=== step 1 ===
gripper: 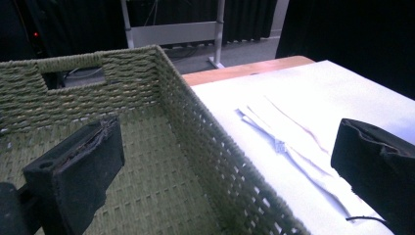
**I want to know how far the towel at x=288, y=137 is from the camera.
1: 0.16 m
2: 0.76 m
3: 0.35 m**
3

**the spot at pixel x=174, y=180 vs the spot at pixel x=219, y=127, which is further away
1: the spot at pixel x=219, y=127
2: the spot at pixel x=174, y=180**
2

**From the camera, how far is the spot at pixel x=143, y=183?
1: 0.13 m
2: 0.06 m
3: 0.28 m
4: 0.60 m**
3

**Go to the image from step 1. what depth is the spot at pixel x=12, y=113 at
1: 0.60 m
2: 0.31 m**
2

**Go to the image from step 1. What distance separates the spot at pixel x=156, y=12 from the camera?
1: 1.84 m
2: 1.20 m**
1

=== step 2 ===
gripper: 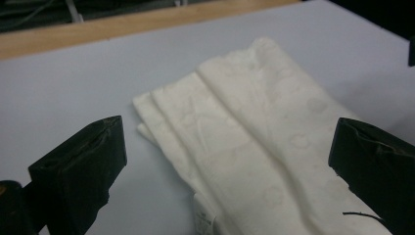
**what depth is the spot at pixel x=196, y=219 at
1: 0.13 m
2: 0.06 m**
1

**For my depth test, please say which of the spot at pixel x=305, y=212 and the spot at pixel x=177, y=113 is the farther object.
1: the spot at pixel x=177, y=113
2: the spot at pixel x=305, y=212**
1

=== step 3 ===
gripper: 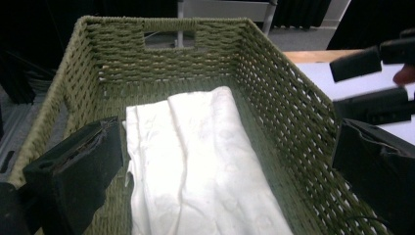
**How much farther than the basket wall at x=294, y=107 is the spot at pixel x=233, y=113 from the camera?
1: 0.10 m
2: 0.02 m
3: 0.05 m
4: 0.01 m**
3

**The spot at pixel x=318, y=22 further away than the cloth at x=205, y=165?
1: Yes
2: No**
1

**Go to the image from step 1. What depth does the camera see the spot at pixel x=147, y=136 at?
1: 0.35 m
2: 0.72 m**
1

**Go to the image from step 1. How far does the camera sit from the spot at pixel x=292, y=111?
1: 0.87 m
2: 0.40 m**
2

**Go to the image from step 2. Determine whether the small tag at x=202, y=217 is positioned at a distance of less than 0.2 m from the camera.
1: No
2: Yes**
2

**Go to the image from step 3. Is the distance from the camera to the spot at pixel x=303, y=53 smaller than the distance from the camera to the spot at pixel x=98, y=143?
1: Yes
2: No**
2

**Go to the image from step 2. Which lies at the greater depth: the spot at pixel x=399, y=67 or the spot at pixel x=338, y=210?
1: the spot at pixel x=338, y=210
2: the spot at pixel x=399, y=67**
2

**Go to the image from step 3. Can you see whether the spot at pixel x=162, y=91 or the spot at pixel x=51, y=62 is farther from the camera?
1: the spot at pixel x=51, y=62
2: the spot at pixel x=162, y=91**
1

